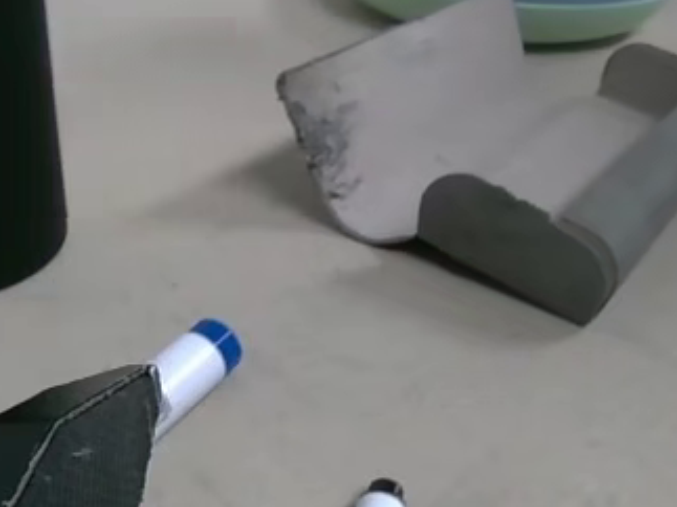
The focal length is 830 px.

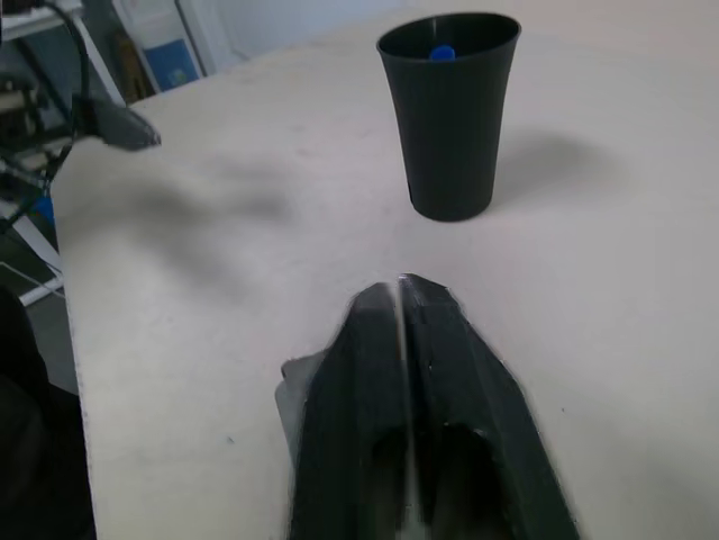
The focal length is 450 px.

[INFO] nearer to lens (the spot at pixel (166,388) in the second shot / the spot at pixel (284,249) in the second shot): The spot at pixel (166,388) in the second shot
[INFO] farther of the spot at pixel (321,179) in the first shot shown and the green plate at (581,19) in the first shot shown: The green plate at (581,19) in the first shot shown
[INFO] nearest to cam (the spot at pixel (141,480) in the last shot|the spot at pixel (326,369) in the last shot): The spot at pixel (326,369) in the last shot
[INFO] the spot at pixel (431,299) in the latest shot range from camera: 80 mm
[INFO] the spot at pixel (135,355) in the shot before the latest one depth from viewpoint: 196 mm
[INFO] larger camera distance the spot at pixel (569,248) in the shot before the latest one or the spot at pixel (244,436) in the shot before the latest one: The spot at pixel (569,248) in the shot before the latest one
